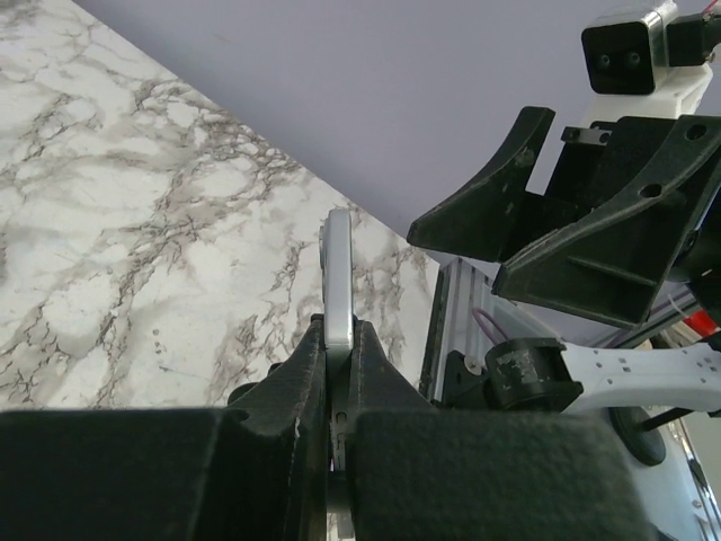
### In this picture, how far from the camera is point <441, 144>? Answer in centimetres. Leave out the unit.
63.9

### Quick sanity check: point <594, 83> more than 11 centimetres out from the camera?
yes

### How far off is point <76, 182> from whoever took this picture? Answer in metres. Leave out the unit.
0.432

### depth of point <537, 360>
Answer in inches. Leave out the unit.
17.1

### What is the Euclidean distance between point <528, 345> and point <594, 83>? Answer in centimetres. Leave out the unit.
26.3

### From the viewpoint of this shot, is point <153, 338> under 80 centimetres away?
yes

